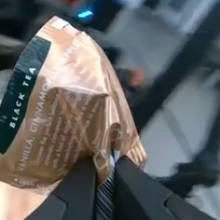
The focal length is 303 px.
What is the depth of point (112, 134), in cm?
10.2
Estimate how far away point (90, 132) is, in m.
0.101
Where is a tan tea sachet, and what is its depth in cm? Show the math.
Pixel: (60, 102)
Edges: (7, 86), (144, 162)
Span in pixels = sqrt((144 - 7)^2 + (162 - 86)^2) = 157 px
Physical span: about 5.4 cm
Distance = focal length * physical span / span in pixels = 303 * 5.4 / 157 = 10.4 cm
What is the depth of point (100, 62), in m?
0.104
